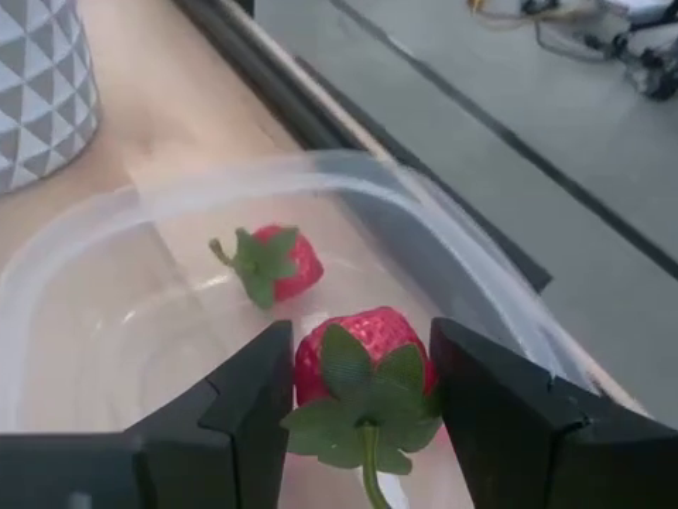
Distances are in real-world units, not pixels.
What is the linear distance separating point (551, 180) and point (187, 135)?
1.667 metres

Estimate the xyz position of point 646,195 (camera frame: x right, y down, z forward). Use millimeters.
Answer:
(1119, -214, 1716)

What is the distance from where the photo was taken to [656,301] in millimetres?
1384

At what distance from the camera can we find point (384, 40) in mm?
2177

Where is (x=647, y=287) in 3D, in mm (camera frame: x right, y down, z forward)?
(927, 100, 1413)

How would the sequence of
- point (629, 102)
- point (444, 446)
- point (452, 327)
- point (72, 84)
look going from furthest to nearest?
point (629, 102) → point (72, 84) → point (444, 446) → point (452, 327)

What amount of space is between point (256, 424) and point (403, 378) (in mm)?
35

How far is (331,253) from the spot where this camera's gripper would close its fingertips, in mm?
114

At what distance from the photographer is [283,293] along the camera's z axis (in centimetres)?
17.7

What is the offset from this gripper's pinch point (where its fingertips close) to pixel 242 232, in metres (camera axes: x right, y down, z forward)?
(-0.043, -0.028, 0.067)

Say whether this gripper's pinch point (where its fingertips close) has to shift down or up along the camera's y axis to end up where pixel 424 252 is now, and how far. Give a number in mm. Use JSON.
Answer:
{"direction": "up", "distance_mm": 20}

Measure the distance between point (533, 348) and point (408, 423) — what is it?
84 millimetres

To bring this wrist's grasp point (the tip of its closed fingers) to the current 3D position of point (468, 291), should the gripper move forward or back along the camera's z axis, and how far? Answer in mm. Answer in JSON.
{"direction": "forward", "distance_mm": 74}

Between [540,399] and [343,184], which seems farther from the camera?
[343,184]

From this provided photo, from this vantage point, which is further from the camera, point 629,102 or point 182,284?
point 629,102

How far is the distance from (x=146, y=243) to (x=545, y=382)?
0.186 metres

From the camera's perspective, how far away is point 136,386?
16.8 cm

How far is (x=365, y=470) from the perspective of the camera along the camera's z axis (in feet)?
0.303

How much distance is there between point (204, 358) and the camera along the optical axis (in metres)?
0.178

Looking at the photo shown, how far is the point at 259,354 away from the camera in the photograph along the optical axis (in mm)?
84

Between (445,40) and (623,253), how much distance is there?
1.352 m

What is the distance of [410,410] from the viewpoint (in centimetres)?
9.4

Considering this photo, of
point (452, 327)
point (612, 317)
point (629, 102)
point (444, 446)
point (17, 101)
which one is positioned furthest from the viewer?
point (629, 102)

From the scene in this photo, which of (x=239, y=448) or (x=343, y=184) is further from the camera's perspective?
(x=343, y=184)

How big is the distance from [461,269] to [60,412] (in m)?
0.159

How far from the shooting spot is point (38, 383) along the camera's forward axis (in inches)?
6.48

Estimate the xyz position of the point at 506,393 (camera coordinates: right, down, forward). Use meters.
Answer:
(0.026, 0.022, 0.072)
